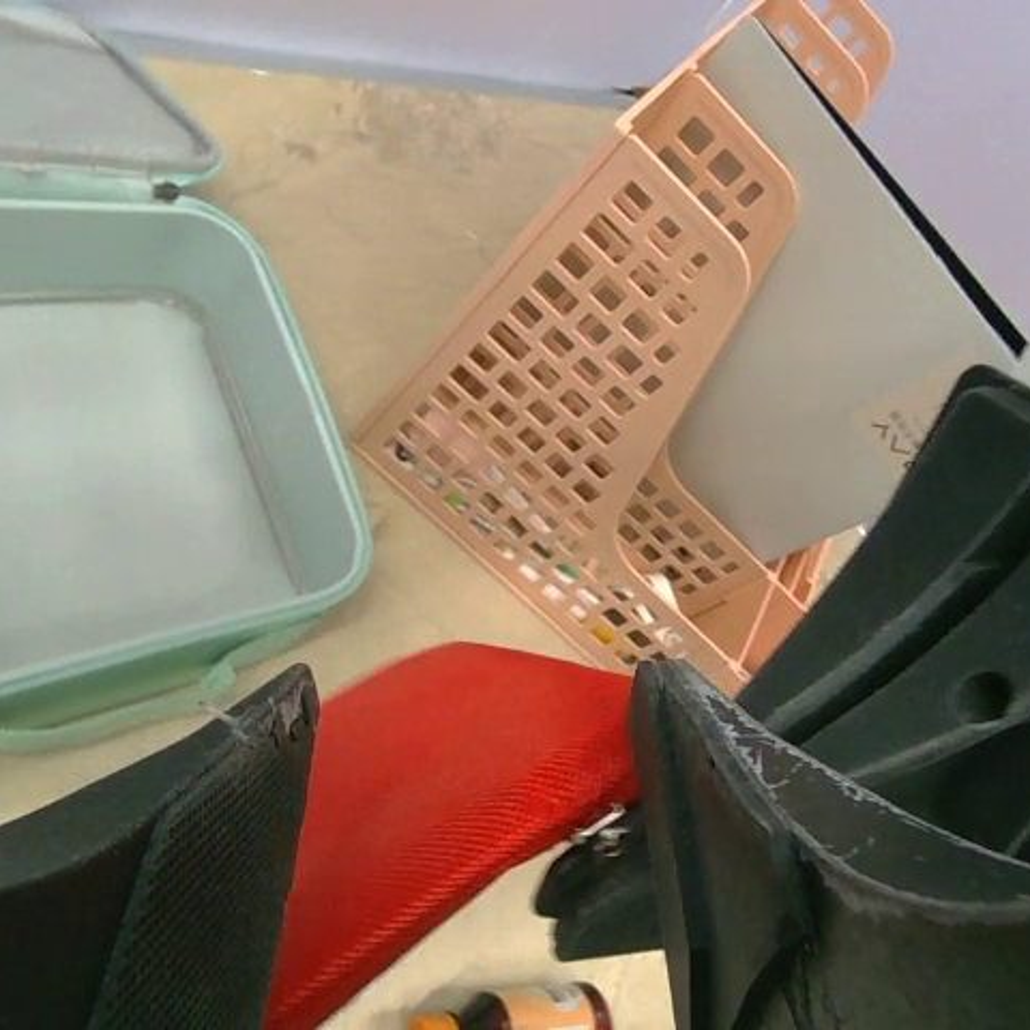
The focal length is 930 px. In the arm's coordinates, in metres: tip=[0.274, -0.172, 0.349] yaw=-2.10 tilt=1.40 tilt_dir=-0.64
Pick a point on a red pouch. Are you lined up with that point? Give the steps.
Red pouch: at (455, 784)
Going straight down, the gripper lands at: (102, 918)
Offset right in the picture ≈ 0.001 m
Offset up in the picture ≈ -0.013 m, ignoring height (the point only appears above the landing spot because of the viewpoint)
Picture right, in the arm's axes = (cos(yaw), sin(yaw)) = (cos(-2.10), sin(-2.10)) = (-0.505, -0.863)
Picture up, in the arm's axes = (-sin(yaw), cos(yaw)) = (0.863, -0.505)
Move = offset right · picture right + offset up · picture up = 0.001 · (-0.505, -0.863) + (-0.013) · (0.863, -0.505) = (-0.012, 0.006) m
Target = tip + move = (0.274, -0.172) + (-0.012, 0.006) = (0.262, -0.166) m
Distance to move = √((-0.012)² + 0.006²) = 0.013 m
Lined up (within 0.02 m)? 0.013 < 0.02, so yes
